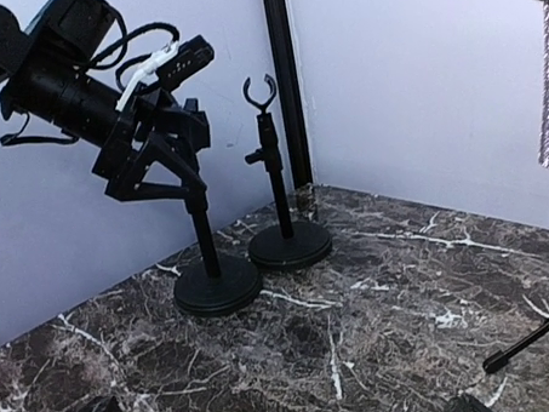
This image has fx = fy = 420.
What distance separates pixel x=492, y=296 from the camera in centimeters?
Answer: 39.3 centimeters.
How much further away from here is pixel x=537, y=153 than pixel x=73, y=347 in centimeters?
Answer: By about 6.5 centimeters.
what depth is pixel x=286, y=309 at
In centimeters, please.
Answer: Close to 44.4 centimeters.
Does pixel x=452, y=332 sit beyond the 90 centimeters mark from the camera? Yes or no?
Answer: no
